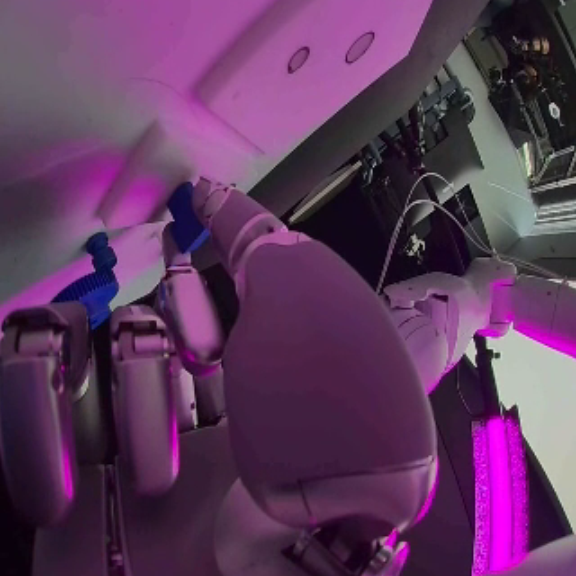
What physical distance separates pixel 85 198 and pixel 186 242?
0.05m

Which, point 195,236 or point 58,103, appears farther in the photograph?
point 195,236

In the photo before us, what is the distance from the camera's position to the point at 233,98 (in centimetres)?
8.5

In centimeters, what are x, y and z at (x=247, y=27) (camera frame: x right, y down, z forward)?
(-1.0, -7.4, 6.6)

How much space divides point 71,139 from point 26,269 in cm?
6.4

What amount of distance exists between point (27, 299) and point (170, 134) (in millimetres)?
109

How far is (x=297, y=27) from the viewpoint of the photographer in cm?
7.2

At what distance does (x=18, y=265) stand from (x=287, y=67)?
0.14 meters

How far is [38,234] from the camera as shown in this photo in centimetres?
6.2

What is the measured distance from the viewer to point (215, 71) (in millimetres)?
73

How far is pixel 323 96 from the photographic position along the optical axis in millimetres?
143

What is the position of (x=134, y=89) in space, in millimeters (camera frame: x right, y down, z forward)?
(-45, -51, 55)

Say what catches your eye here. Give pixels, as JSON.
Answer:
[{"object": "white task board", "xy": [47, 51]}]

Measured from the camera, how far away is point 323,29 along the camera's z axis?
8.1cm

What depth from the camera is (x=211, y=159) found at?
12.0 cm

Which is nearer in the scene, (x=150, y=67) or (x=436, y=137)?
(x=150, y=67)

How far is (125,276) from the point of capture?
180 millimetres

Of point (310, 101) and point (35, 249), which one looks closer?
point (35, 249)
